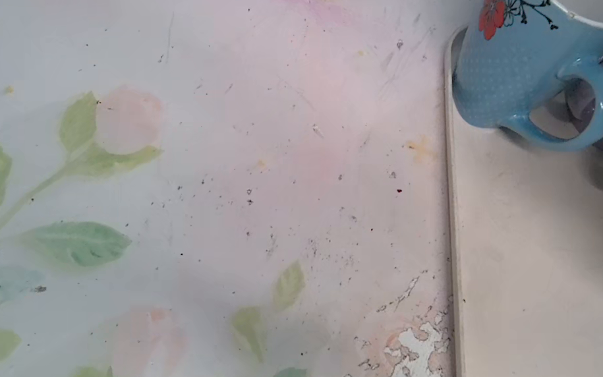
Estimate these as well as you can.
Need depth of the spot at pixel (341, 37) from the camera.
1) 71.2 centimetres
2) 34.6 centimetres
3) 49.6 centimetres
2) 34.6 centimetres
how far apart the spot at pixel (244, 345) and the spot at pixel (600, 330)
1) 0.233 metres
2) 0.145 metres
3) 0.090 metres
1) 0.233 metres
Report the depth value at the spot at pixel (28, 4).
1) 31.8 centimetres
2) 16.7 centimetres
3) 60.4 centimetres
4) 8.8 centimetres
1) 31.8 centimetres
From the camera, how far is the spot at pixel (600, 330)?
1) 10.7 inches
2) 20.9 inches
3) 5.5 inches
1) 10.7 inches
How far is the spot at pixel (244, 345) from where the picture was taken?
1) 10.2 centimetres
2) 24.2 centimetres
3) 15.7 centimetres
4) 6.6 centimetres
2) 24.2 centimetres
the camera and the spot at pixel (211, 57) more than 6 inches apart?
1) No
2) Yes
2) Yes
